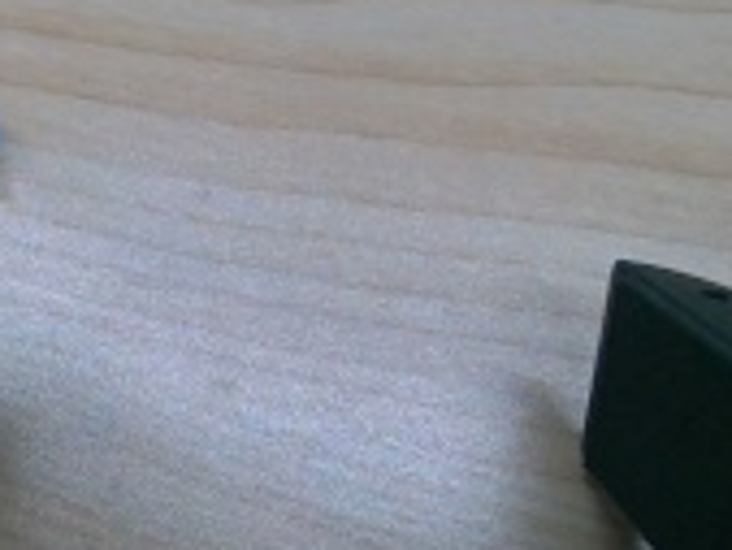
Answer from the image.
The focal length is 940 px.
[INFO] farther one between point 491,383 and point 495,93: point 495,93
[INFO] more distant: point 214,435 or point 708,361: point 214,435
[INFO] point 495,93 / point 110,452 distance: 7.1 centimetres
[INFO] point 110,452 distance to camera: 9.9 centimetres
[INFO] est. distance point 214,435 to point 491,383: 3.2 centimetres
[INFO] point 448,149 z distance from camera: 12.7 centimetres
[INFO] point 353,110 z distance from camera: 12.8 centimetres
